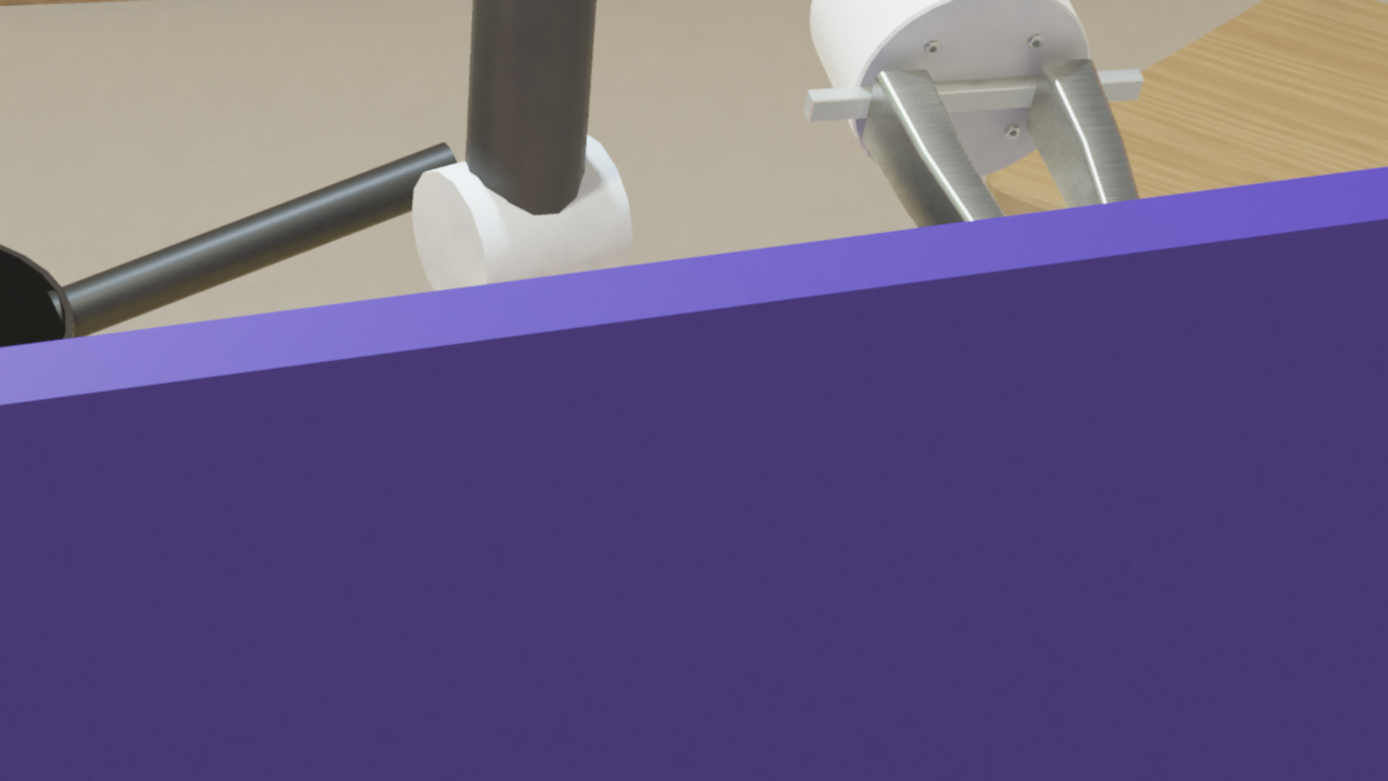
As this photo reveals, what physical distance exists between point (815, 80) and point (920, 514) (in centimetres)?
294.9

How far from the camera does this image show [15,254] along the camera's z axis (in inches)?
58.26

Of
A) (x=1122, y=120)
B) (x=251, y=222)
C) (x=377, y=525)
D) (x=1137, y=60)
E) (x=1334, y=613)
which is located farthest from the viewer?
(x=1137, y=60)

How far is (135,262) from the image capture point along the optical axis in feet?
4.799

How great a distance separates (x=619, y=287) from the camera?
0.661 m

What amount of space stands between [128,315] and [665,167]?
2011 mm

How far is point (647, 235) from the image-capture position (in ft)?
10.936

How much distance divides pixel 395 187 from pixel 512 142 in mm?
174

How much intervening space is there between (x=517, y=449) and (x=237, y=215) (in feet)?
8.994

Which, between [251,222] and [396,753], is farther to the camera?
[251,222]

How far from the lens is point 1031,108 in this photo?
1154 mm

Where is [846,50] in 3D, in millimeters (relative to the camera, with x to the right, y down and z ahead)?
(47, -106, 1145)

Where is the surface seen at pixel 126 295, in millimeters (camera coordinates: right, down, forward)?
(-224, -37, 1456)

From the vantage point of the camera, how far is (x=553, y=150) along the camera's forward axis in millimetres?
1326

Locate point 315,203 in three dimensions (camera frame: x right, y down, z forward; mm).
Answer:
(-152, -75, 1479)

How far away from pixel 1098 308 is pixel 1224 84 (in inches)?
74.34

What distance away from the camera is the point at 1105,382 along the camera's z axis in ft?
2.249

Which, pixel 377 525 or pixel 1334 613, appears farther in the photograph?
pixel 1334 613

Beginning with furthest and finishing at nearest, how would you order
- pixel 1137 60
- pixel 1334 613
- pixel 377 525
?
pixel 1137 60 > pixel 1334 613 > pixel 377 525

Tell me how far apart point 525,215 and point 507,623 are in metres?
0.672

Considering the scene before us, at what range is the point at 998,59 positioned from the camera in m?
1.145

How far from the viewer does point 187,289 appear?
4.809 ft

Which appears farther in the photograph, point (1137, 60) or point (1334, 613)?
point (1137, 60)
